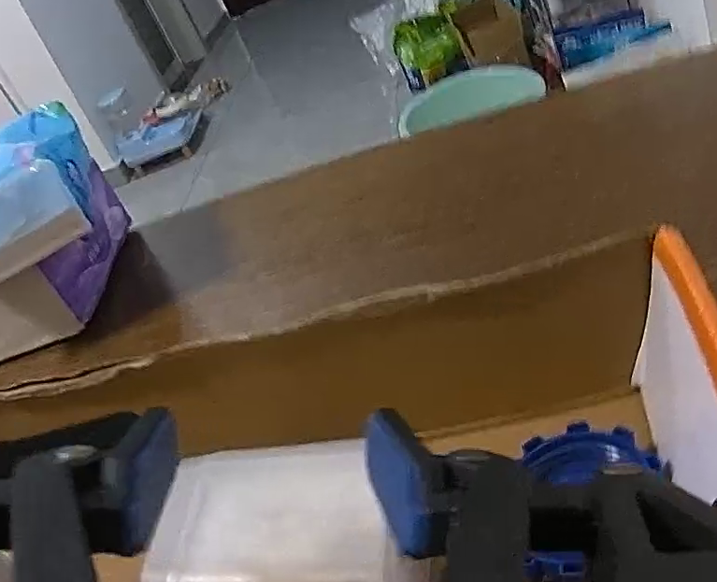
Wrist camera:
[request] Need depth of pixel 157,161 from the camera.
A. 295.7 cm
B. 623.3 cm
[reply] A
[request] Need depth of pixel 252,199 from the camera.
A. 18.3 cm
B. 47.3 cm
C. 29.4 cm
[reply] B
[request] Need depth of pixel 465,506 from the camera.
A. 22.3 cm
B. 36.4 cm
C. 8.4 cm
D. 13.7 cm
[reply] C
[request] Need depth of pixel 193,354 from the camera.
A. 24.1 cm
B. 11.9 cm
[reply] A
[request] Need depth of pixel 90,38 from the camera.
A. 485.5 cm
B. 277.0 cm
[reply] B
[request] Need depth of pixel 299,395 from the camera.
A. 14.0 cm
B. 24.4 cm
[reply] B
